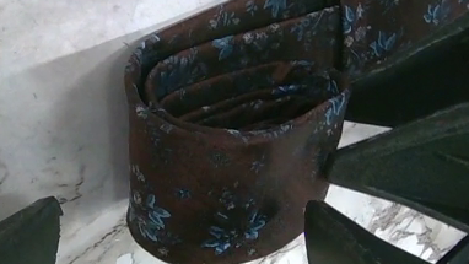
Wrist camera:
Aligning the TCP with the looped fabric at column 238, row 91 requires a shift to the right.
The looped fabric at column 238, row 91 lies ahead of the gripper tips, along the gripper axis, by 5.4 cm.
